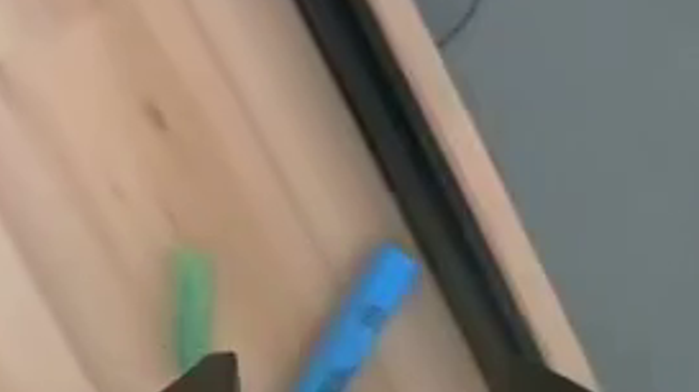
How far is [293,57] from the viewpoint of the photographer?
311 mm

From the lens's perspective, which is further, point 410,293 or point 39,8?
point 410,293

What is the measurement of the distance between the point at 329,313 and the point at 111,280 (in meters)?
0.082

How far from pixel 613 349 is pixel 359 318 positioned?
109.6 cm

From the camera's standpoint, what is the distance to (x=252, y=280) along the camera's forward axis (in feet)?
1.009

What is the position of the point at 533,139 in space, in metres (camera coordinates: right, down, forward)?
(0.273, -0.082, 1.270)

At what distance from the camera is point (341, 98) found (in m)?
0.315

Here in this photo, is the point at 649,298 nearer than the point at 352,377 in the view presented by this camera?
No

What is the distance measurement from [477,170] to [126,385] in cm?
15.3

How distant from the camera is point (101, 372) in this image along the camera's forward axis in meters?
0.295

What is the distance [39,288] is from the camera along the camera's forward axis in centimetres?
29.0

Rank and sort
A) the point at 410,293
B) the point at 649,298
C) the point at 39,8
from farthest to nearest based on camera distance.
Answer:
the point at 649,298 → the point at 410,293 → the point at 39,8

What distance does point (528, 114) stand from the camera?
126.7 centimetres

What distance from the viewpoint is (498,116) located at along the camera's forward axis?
1.255 metres

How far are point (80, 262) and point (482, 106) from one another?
1011 mm

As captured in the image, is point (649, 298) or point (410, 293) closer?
point (410, 293)

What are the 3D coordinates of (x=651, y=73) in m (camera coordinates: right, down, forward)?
(0.458, -0.185, 1.312)

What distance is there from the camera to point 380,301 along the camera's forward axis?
30.3 centimetres

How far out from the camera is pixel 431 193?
310 millimetres

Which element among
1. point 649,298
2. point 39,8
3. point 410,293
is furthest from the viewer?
point 649,298

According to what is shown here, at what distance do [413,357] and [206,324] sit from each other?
81mm

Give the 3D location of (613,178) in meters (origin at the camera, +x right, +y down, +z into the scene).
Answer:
(0.400, -0.025, 1.300)

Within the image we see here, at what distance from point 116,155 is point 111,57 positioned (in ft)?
0.114
